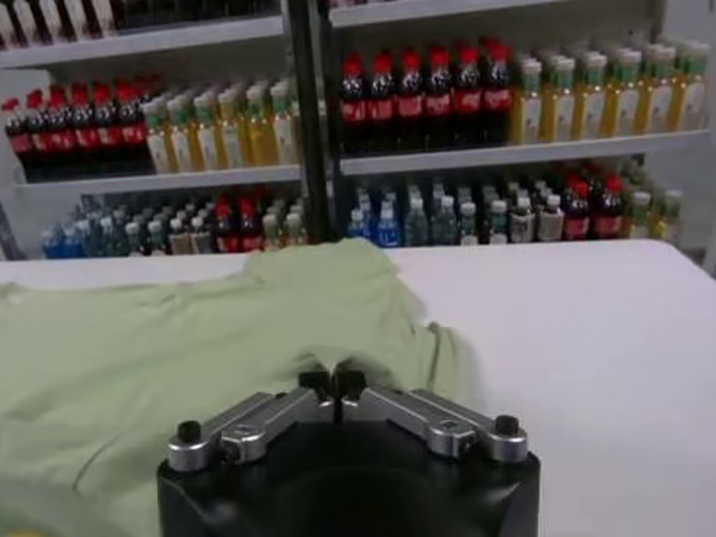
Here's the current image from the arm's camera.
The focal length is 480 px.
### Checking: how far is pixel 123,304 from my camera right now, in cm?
Maybe 54.0 cm.

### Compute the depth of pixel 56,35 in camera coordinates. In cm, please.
I'd say 122.0 cm.

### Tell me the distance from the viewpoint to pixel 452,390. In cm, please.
I'd estimate 38.2 cm.

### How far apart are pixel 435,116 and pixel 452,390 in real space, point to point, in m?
approx 0.988 m

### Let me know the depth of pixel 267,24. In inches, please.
Roughly 45.6 in.

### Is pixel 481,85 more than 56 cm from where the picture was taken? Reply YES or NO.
YES.

